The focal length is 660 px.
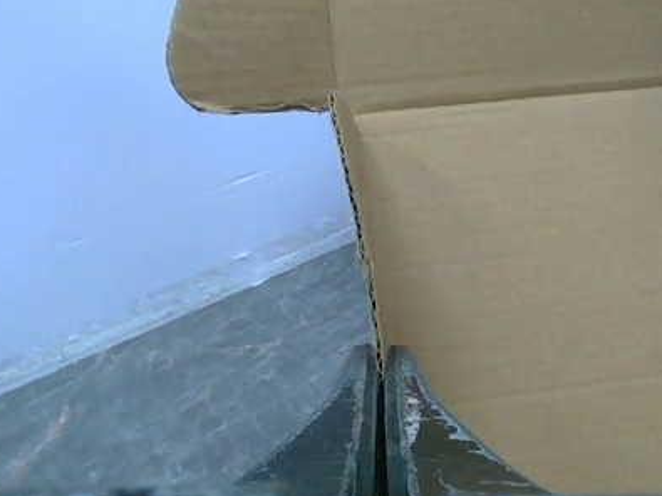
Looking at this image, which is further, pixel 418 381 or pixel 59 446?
pixel 59 446

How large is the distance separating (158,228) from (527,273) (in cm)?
42.4

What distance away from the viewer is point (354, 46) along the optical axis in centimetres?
18.1

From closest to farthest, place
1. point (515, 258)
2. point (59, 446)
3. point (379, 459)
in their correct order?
point (379, 459) → point (515, 258) → point (59, 446)

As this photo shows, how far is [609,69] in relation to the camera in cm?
18.5

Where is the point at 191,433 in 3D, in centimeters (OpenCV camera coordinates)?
(-9.3, 12.5, 44.5)

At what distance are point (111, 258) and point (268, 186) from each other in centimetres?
14.3

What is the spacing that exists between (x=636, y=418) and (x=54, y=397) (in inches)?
18.27

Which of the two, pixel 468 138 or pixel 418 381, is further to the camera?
pixel 468 138

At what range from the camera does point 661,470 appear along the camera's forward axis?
0.17m

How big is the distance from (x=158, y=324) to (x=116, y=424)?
11.8cm

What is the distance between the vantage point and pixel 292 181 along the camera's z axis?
584 millimetres

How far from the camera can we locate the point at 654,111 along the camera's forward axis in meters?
0.18

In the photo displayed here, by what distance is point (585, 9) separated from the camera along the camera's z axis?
0.597 ft

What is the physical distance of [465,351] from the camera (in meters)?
0.18

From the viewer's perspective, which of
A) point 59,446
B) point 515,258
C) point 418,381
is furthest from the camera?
point 59,446

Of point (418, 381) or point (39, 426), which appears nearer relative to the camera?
point (418, 381)

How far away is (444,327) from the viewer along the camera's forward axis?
0.18 meters

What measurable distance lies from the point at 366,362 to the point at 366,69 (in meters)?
0.09

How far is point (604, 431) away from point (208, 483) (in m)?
0.29

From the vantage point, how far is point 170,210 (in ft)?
1.82

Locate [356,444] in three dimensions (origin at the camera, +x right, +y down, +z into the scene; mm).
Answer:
(4, 27, 90)

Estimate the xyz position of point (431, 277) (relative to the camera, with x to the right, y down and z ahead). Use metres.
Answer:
(0.028, 0.008, 0.180)
